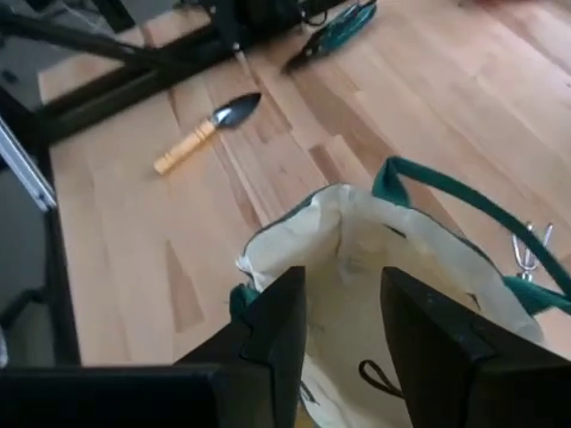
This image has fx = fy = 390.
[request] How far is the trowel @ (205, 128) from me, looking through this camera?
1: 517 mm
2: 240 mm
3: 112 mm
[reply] 1: 517 mm
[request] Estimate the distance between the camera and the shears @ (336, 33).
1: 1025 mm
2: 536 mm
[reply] 2: 536 mm
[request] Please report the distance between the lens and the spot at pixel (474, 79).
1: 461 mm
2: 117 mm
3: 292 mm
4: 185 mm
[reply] 1: 461 mm
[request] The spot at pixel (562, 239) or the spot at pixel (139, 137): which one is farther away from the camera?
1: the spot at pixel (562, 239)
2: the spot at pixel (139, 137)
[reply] 2: the spot at pixel (139, 137)
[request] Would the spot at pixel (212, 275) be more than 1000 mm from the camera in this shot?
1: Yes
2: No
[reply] 2: No
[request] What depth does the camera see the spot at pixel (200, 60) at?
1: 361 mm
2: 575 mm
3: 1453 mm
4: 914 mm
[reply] 2: 575 mm
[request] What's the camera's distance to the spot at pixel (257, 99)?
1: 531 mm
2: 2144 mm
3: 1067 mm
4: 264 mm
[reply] 1: 531 mm
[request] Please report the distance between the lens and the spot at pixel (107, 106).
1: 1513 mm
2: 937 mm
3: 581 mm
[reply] 3: 581 mm
